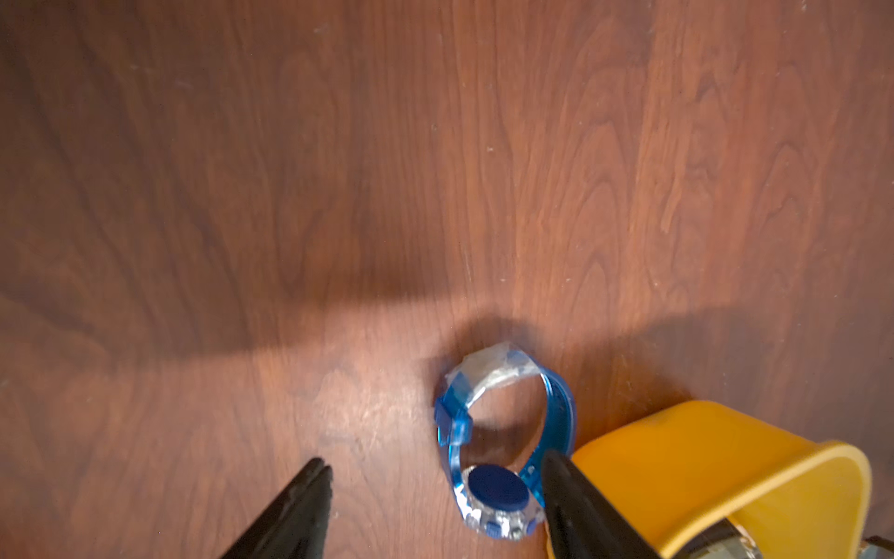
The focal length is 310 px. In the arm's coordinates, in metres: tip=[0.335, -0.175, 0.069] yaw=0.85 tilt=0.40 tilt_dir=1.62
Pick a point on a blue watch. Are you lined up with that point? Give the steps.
Blue watch: at (497, 493)
Spot straight below the gripper: (408, 378)
Gap right in the picture ≈ 0.038 m
Gap up in the picture ≈ -0.051 m
Picture right, in the arm's axes = (cos(yaw), sin(yaw)) = (cos(0.85), sin(0.85)) = (0.660, 0.751)
Picture up, in the arm's axes = (-sin(yaw), cos(yaw)) = (-0.751, 0.660)
Move = gap right × picture right + gap up × picture up = 0.038 × (0.660, 0.751) + (-0.051) × (-0.751, 0.660) = (0.063, -0.005) m
Goal = tip + move = (0.335, -0.175) + (0.063, -0.005) = (0.398, -0.180) m
Length of the move = √(0.063² + (-0.005)²) = 0.063 m
Lined up (within 0.02 m)? 0.063 ≥ 0.02, so no
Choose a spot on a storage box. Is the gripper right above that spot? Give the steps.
Storage box: at (726, 465)
Spot straight below the gripper: (408, 378)
Gap right in the picture ≈ 0.134 m
Gap up in the picture ≈ -0.034 m
Picture right, in the arm's axes = (cos(yaw), sin(yaw)) = (cos(0.85), sin(0.85)) = (0.660, 0.751)
Picture up, in the arm's axes = (-sin(yaw), cos(yaw)) = (-0.751, 0.660)
Move = gap right × picture right + gap up × picture up = 0.134 × (0.660, 0.751) + (-0.034) × (-0.751, 0.660) = (0.114, 0.078) m
Goal = tip + move = (0.335, -0.175) + (0.114, 0.078) = (0.449, -0.097) m
Length of the move = √(0.114² + 0.078²) = 0.138 m
Lined up (within 0.02 m)? 0.138 ≥ 0.02, so no
